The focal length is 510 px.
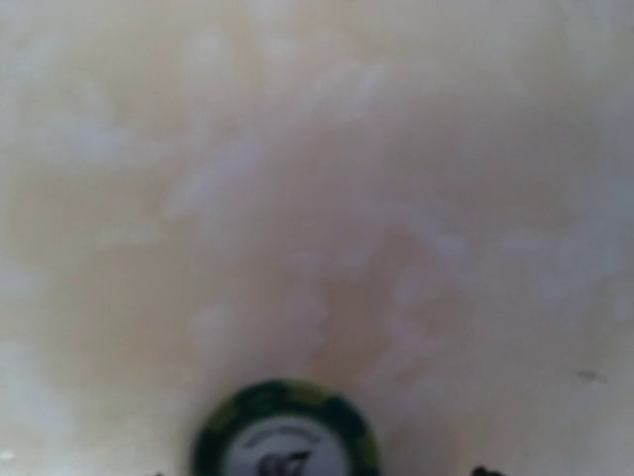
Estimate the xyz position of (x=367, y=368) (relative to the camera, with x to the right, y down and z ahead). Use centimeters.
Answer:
(1.1, 2.7, 10.3)

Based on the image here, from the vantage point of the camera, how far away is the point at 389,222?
10.2 cm

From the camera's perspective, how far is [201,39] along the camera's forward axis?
0.328 feet

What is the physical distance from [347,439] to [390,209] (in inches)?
1.95

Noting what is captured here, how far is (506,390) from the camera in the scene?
4.09 inches

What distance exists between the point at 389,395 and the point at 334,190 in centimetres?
4.4

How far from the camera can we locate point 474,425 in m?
0.104

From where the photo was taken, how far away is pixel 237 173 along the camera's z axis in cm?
10.1

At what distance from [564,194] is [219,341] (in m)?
0.080

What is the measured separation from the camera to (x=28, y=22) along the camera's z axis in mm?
99

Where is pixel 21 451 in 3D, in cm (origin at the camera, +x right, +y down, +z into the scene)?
(-6.8, 5.0, 10.3)

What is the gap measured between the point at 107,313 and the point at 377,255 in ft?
0.190

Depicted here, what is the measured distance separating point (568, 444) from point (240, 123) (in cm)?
10.3

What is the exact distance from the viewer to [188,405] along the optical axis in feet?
0.337

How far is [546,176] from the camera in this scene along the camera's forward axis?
102 millimetres

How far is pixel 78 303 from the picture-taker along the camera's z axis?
0.102 metres

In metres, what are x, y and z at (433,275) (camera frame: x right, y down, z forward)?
(0.025, 0.008, 0.103)

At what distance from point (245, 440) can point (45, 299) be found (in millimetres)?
53
